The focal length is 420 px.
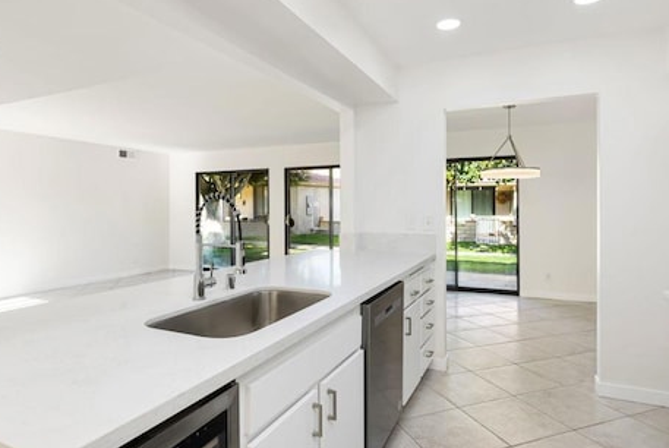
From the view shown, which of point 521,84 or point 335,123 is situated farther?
point 335,123

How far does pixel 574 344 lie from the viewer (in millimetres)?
3992

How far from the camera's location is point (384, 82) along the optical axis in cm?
300

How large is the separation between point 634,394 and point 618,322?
47 centimetres

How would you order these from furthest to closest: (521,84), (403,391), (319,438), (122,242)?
1. (122,242)
2. (521,84)
3. (403,391)
4. (319,438)

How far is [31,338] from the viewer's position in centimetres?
117

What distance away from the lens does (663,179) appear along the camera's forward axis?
2.68 metres

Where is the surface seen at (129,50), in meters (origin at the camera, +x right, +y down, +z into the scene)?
(-1.38, -1.17, 2.76)

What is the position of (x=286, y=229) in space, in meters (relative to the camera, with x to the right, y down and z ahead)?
(-0.92, 0.09, 7.90)

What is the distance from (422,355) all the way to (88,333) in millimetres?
2174

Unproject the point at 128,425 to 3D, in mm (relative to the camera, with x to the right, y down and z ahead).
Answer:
(-356, 345, 727)

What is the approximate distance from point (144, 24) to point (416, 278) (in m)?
2.25

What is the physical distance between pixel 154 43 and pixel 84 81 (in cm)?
113

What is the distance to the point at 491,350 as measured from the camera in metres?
3.81

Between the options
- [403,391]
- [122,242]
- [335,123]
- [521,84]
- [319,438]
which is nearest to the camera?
[319,438]

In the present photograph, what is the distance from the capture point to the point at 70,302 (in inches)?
63.8

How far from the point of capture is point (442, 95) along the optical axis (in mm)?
3226

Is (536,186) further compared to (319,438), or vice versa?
(536,186)

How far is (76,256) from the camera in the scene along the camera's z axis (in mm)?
6795

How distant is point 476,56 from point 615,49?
877 millimetres

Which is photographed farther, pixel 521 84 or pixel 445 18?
pixel 521 84

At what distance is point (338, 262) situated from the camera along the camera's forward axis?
9.21 ft

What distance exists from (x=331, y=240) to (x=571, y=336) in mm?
4257
